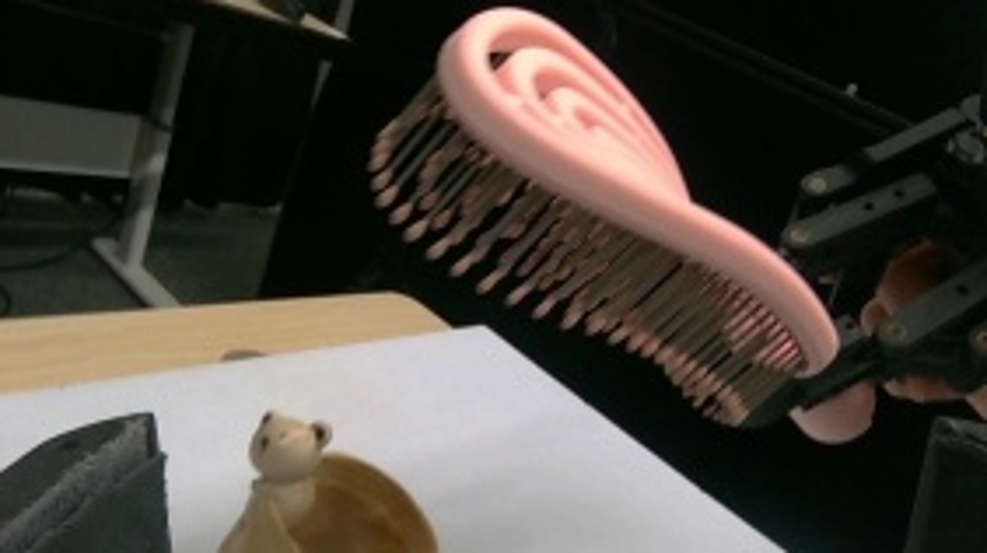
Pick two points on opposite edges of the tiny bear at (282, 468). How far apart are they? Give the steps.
Real size ≈ 3.2 cm
Edge pixels: (274, 501), (296, 421)
Size in pixels = √((296 - 274)² + (501 - 421)²) = 83 px
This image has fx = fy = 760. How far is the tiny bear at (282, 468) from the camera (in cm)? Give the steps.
Distance from the camera = focal length · real size / size in pixels = 760 · 3.2 / 83 = 29.3 cm
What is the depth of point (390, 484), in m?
0.326
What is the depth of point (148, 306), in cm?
174.2
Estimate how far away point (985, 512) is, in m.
0.077
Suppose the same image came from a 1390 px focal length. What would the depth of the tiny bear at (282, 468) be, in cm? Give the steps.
Distance from the camera = focal length · real size / size in pixels = 1390 · 3.2 / 83 = 53.6 cm
